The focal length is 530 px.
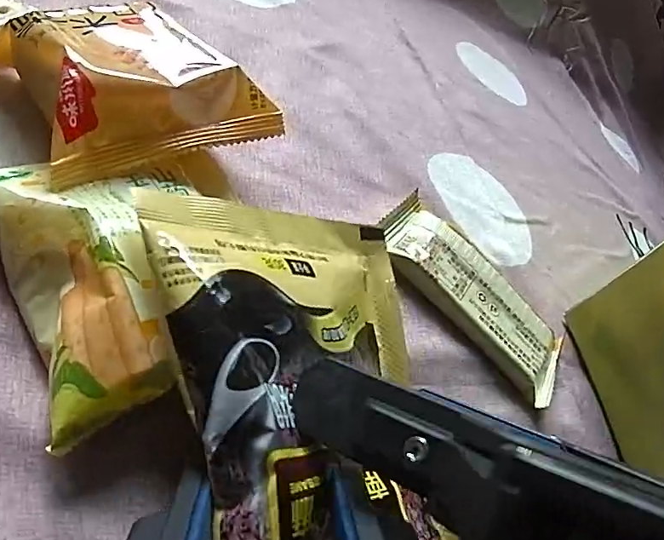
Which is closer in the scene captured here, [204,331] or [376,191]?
[204,331]

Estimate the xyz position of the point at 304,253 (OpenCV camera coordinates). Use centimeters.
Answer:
(-0.8, -0.5, 14.4)

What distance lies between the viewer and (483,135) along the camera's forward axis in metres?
0.300

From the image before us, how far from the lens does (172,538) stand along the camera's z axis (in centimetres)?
8.1

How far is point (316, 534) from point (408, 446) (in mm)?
36

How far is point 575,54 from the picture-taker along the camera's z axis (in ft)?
1.618

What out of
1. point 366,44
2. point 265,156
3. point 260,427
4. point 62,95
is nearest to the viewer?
point 260,427

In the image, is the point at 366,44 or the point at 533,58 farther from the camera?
the point at 533,58

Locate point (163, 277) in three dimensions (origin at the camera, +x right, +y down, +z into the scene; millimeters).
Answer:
(-38, 1, 113)

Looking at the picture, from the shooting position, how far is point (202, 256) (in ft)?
0.393

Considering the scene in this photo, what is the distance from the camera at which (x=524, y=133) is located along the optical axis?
340 mm

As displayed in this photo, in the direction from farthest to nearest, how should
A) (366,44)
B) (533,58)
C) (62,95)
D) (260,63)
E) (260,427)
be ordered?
(533,58) > (366,44) > (260,63) > (62,95) > (260,427)

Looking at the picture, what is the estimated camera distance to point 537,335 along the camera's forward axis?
200 mm

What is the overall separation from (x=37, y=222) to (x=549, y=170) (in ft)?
1.009

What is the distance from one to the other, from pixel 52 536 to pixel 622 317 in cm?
22.6

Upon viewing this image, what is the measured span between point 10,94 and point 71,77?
0.051 m

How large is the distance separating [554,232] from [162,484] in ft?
0.818

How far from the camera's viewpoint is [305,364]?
11.8 centimetres

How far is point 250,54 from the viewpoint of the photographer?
0.231m

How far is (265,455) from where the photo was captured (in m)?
0.102

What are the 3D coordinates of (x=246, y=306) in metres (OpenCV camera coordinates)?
(-0.019, 0.008, 0.118)

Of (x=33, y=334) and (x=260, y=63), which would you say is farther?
(x=260, y=63)

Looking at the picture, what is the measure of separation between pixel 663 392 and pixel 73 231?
226 millimetres
